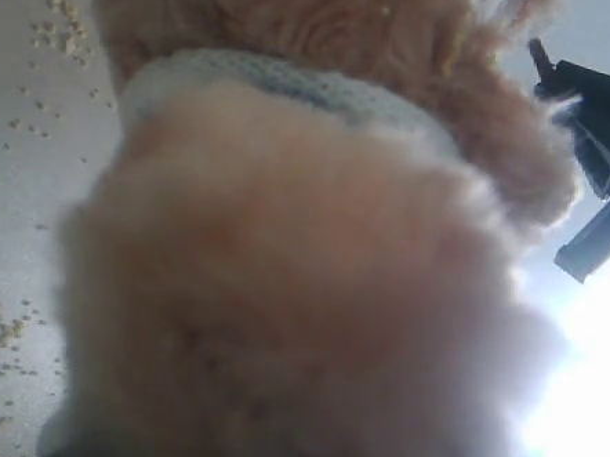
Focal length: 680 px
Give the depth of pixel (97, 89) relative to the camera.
Around 0.220 meters.

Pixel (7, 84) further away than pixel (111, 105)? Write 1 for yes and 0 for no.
0

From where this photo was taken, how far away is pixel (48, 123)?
About 0.201 meters from the camera.

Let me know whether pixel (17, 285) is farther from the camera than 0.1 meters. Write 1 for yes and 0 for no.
1

